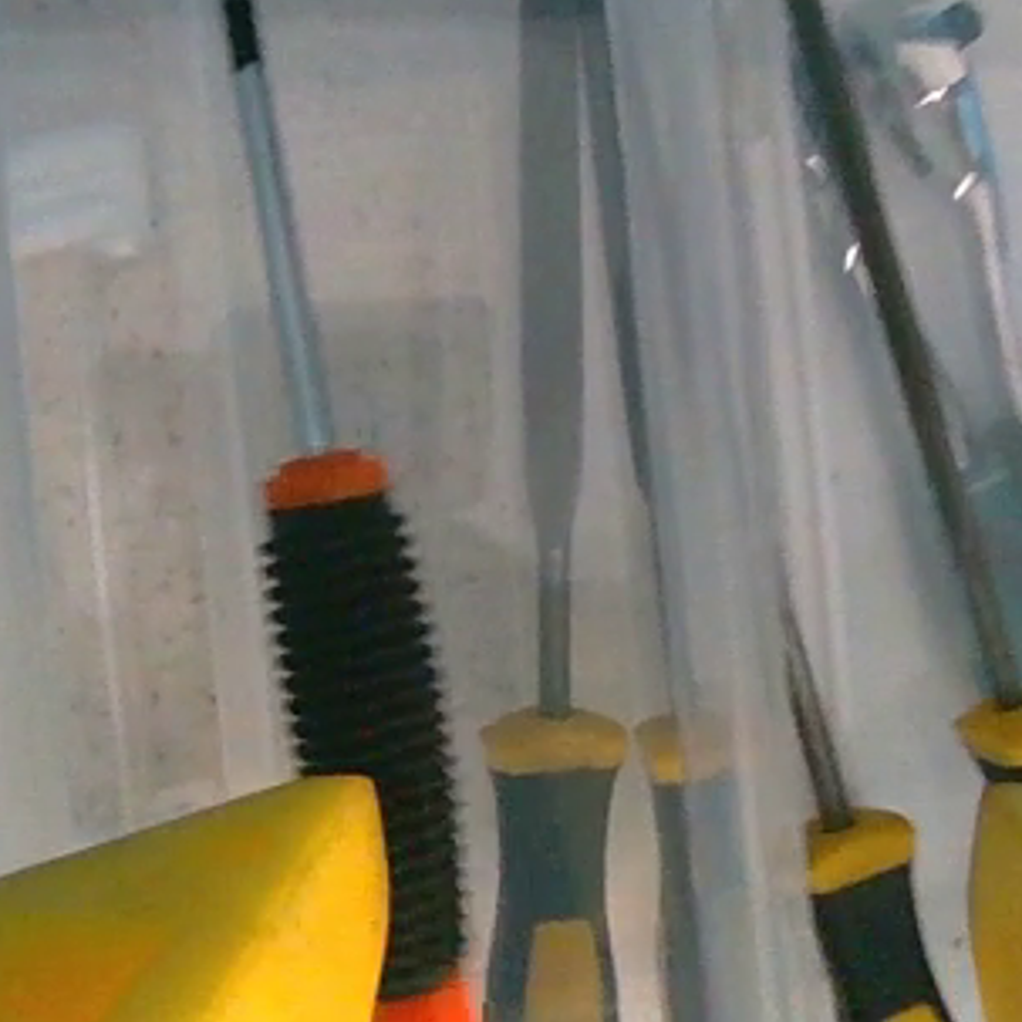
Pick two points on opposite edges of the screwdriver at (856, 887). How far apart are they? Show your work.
Actual size ≈ 1.3 cm
Edges: (810, 899), (909, 875)
Apparent size = √((909 − 810)² + (899 − 875)²) = 102 px
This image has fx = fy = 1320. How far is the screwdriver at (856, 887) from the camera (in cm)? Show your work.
Distance = focal length × actual size / apparent size = 1320 × 1.3 / 102 = 16.8 cm
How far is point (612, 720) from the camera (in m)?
0.154
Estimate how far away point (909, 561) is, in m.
0.252
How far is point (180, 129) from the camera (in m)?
0.220
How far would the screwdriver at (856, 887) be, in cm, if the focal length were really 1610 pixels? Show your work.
Distance = focal length × actual size / apparent size = 1610 × 1.3 / 102 = 20.5 cm
